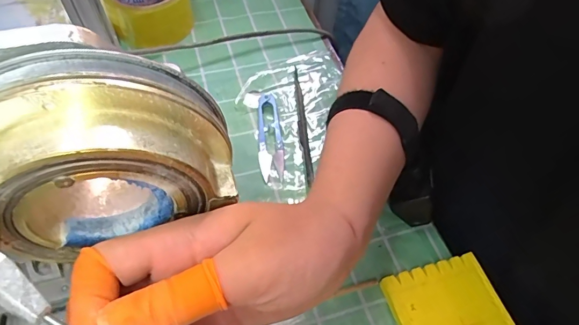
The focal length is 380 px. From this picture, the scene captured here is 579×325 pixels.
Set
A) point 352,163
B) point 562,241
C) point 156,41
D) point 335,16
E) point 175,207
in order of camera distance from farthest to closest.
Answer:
point 335,16
point 156,41
point 562,241
point 352,163
point 175,207

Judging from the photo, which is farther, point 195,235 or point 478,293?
point 478,293

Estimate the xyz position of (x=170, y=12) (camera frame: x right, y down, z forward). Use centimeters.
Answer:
(-13.6, -17.1, 43.8)

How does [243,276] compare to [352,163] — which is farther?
[352,163]

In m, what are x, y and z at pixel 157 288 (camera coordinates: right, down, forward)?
(-0.056, 0.053, 0.161)

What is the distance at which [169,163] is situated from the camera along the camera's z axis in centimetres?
15.6

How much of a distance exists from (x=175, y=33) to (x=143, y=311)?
383 mm

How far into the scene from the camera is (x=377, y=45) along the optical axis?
0.330 m

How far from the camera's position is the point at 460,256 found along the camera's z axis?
31.2 centimetres

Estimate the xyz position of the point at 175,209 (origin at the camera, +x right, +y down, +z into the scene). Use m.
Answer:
(-0.055, 0.023, 0.186)

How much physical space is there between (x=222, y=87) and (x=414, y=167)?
0.756 ft

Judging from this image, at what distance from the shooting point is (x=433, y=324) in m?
0.280

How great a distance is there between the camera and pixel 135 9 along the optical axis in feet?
1.387

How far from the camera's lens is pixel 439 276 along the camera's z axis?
0.986 feet

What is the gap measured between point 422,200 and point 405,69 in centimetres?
11.0

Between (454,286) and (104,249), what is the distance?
0.251 m

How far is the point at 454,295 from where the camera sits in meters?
0.293

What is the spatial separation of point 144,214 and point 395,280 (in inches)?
7.77

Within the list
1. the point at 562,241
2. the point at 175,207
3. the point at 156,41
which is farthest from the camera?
the point at 156,41

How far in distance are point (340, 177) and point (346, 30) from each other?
597mm

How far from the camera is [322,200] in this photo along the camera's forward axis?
0.212 meters

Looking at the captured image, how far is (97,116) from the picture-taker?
0.148 meters

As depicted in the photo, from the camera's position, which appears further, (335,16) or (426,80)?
(335,16)
